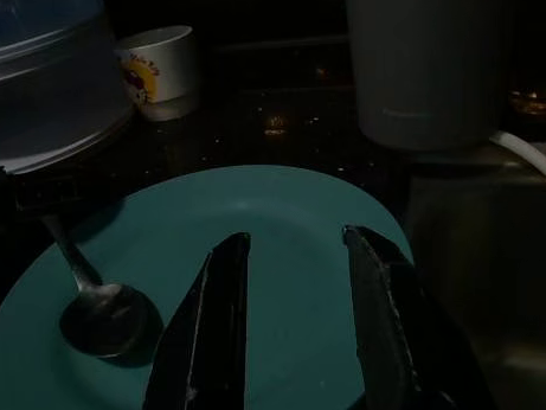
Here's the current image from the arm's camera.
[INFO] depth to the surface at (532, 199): 363 millimetres
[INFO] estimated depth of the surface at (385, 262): 91 millimetres
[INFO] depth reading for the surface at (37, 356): 234 millimetres
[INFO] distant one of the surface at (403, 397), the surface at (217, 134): the surface at (217, 134)
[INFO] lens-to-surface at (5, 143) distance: 447 millimetres
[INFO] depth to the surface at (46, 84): 438 millimetres
